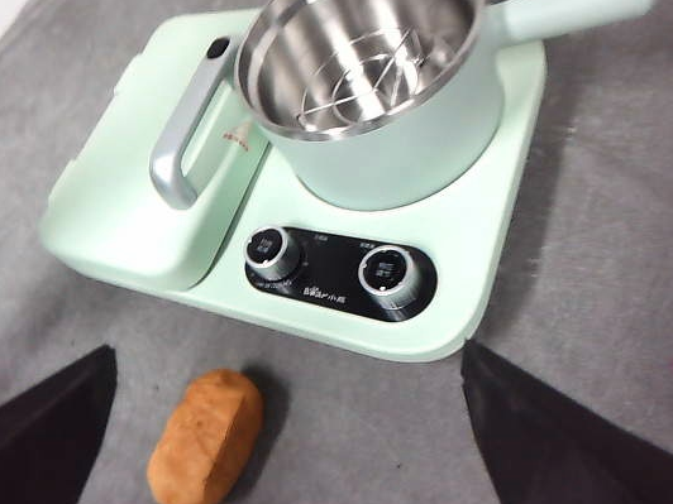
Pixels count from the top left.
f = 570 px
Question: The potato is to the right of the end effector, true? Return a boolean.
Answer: false

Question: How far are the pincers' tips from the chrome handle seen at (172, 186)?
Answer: 28.4 cm

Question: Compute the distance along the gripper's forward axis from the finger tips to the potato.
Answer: 17.4 cm

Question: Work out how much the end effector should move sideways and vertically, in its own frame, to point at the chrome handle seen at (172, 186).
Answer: 7.9 cm to the left, 4.4 cm down

